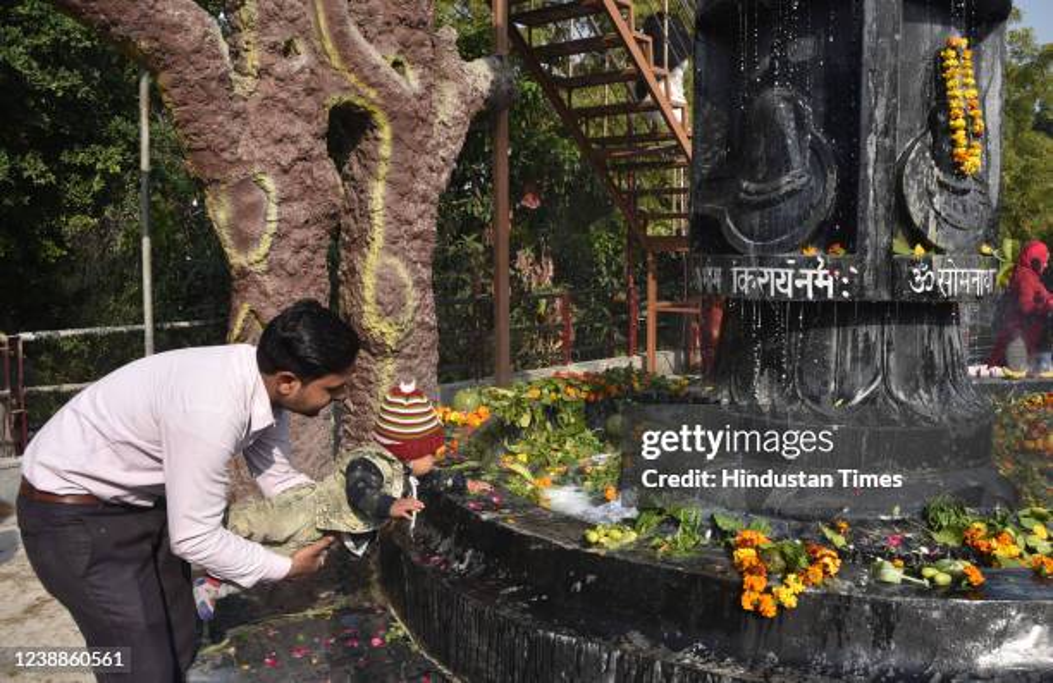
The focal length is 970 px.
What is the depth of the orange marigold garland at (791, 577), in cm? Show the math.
Endpoints: (732, 564), (841, 564)
Real size ≈ 35.9 cm
Size in pixels = 841 - 732 = 109 px
Distance = focal length * real size / size in pixels = 970 * 35.9 / 109 = 319.5 cm
